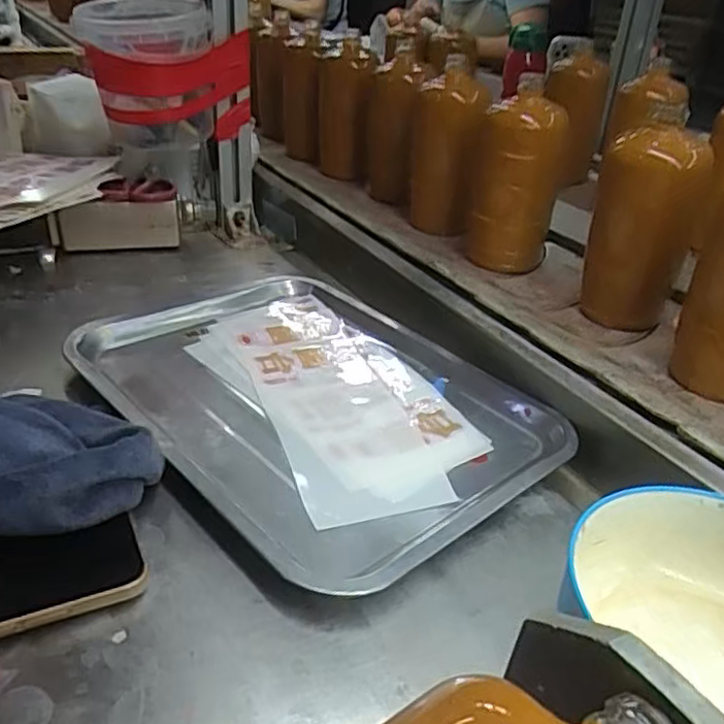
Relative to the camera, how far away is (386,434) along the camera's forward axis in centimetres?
49.2

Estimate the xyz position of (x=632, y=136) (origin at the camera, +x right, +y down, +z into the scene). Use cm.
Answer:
(23.3, -19.4, 57.5)

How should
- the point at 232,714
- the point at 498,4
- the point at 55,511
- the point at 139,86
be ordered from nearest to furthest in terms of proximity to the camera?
the point at 232,714 → the point at 55,511 → the point at 139,86 → the point at 498,4

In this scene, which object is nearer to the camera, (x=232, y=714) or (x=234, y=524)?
(x=232, y=714)

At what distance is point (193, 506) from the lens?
0.411m

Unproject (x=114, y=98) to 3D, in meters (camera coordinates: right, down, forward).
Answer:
(-0.259, -0.277, 0.700)

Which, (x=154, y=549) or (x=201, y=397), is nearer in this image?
(x=154, y=549)

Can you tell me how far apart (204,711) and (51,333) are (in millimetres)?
370

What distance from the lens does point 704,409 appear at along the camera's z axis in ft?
1.681

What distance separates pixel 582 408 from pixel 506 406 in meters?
0.058

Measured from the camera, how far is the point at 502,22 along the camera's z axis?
249.7cm

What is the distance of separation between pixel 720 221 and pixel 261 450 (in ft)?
1.232

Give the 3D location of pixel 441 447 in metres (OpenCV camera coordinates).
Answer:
(0.058, 0.062, 0.485)

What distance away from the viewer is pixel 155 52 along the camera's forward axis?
2.176ft

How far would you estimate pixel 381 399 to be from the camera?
54.0cm

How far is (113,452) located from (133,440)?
0.054ft

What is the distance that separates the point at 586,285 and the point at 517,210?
112 mm

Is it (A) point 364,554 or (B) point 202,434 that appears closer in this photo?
(A) point 364,554

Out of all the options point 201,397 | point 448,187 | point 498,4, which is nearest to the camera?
point 201,397

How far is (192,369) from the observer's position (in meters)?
0.557

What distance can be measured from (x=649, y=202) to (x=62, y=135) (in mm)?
669

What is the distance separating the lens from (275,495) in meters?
0.428

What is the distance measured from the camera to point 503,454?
49.1 cm
